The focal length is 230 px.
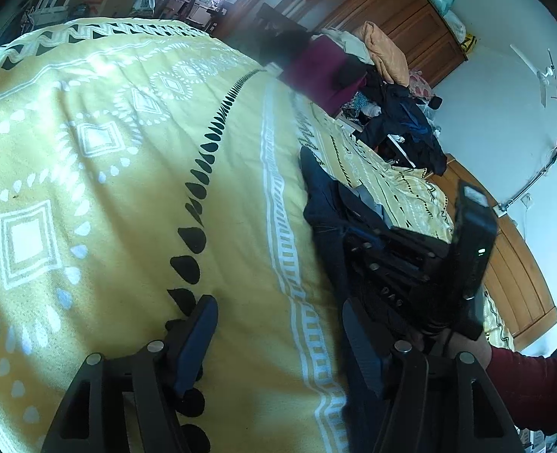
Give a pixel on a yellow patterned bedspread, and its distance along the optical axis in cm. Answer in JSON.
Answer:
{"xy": [132, 177], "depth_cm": 13.6}

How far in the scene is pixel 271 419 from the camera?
89 mm

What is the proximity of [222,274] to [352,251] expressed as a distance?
13.3 centimetres

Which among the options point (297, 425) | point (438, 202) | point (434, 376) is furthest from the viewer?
point (438, 202)

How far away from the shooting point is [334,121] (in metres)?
1.247

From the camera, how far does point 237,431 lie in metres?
0.076

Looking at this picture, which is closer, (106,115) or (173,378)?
(173,378)

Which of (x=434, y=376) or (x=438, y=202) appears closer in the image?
(x=434, y=376)

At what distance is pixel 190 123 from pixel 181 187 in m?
0.117

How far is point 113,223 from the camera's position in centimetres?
10.6

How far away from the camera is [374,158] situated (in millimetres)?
1383

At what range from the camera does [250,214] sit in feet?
0.672

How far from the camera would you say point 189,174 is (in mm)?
182

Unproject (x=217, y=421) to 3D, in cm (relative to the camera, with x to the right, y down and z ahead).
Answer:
(-2.8, 8.5, 7.5)

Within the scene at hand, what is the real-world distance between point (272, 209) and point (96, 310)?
184 millimetres

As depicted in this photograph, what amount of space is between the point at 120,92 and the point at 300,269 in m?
0.271

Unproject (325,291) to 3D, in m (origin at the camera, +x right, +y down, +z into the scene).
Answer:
(0.041, 0.056, 0.194)

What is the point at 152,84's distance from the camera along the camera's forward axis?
23.7cm
